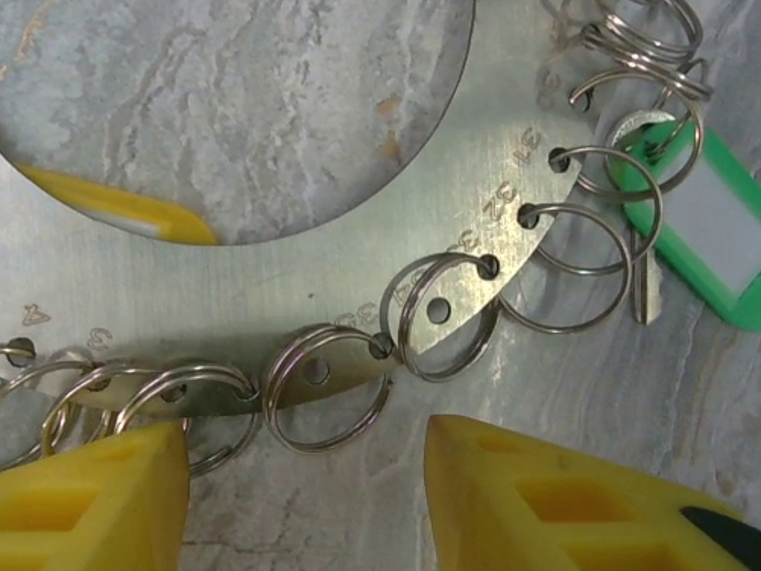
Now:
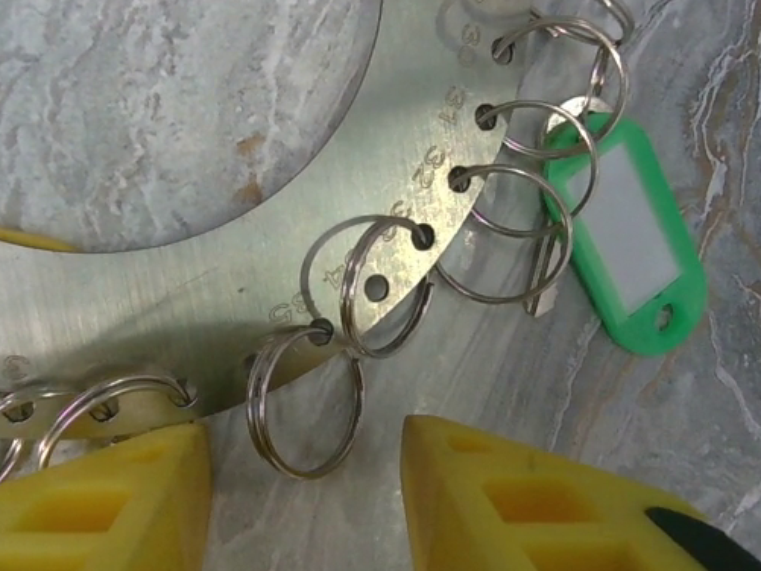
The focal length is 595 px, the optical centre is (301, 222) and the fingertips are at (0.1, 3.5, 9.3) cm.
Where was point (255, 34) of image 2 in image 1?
[390, 5]
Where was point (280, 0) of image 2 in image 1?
out of view
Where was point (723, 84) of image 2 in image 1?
out of view
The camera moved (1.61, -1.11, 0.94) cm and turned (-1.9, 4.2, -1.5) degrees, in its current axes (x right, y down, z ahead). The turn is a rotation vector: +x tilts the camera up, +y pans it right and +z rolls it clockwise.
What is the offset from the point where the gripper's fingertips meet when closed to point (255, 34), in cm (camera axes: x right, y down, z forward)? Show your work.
In image 1: (390, 5)
Lens distortion: small
With the camera's turn undone = (390, 5) rotated by (1.9, -4.2, 1.5) degrees = (353, -14)
Disparity in x = 353 - 255 = 98 px
Pixels from centre = 353 - 301 = 52 px
Depth = (focal length · move right - pixels from centre · move ahead) / disparity = (595 · 1.61 - 52 · 0.94) / 98 = (957.95 - 48.88) / 98 = 909.07 / 98 = 9.3 cm
Right of the camera = (x - centre x) · depth / focal length = (255 - 301) · 9.3 / 595 = -0.7 cm
Down from the camera = (y - centre y) · depth / focal length = (34 - 222) · 9.3 / 595 = -2.9 cm
From the fingertips = (right, down, depth) - fingertips = (-0.7, -2.9, 9.3) - (0.1, 3.5, 9.3) = (-0.8, -6.4, 0.0) cm
If I closed now, would that point be between the fingertips? no
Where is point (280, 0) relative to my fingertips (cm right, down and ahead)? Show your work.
In image 1: out of view, so can't triangulate
Depth ≈ 9.3 cm
Right of the camera = (x - centre x) · depth / focal length = (280 - 301) · 9.3 / 595 = -0.3 cm
Down from the camera = (y - centre y) · depth / focal length = (0 - 222) · 9.3 / 595 = -3.5 cm
From the fingertips = (right, down, depth) - fingertips = (-0.3, -3.5, 9.3) - (0.1, 3.5, 9.3) = (-0.4, -7.0, 0.0) cm
If I closed now, would that point be between the fingertips? no
